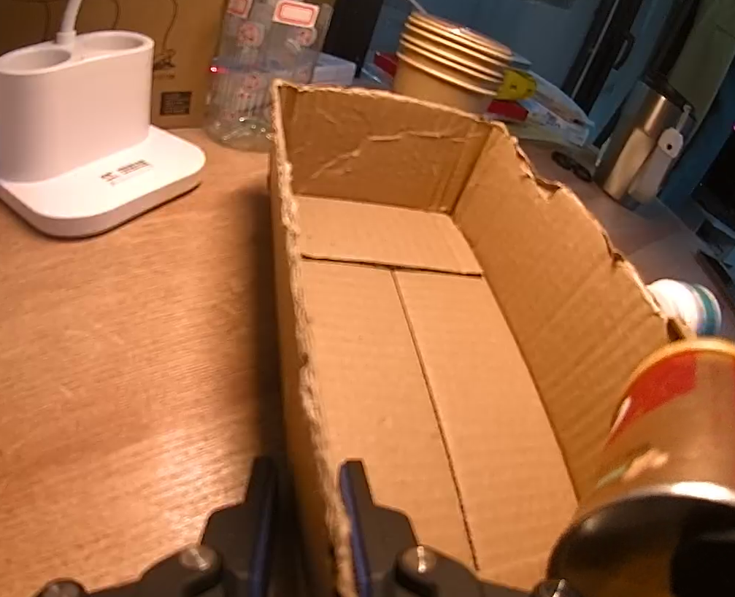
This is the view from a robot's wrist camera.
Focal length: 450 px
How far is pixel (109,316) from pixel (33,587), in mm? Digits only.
100

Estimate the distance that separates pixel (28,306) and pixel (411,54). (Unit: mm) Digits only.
255

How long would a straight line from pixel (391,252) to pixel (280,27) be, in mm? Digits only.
143

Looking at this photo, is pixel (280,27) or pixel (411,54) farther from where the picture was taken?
pixel (411,54)

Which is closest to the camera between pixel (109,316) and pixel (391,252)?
pixel (109,316)

